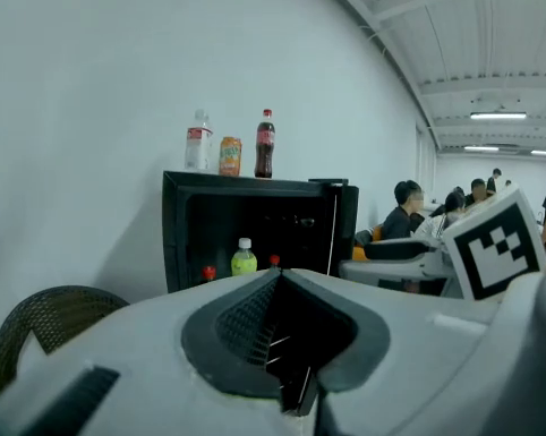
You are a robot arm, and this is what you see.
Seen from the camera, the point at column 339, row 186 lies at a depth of 38.1 centimeters.
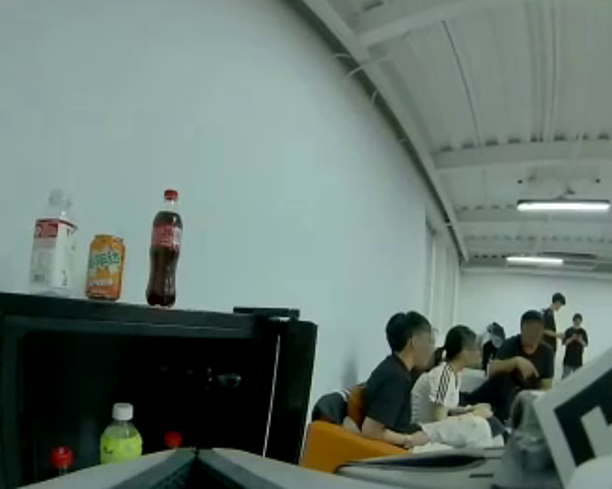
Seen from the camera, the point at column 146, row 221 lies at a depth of 66.5 centimeters.
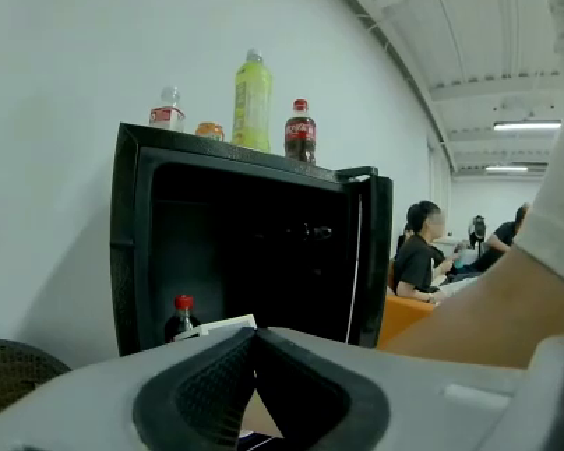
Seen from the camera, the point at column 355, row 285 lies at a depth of 36.4 centimeters.
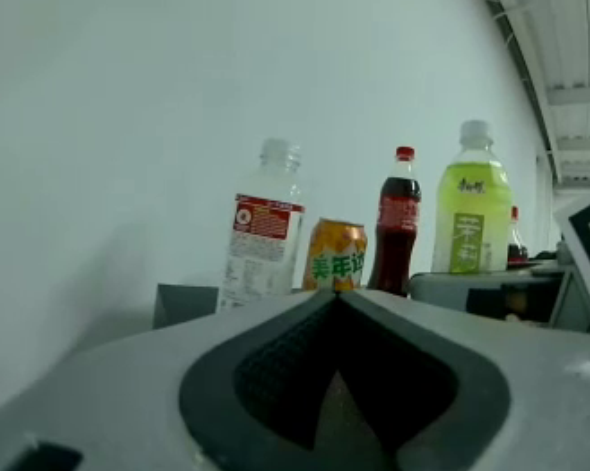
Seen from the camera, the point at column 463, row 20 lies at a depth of 86.2 centimeters.
